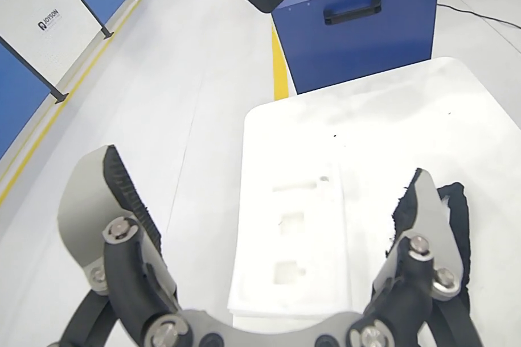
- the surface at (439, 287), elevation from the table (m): 0.40
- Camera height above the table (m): 0.50
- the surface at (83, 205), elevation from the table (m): 0.44
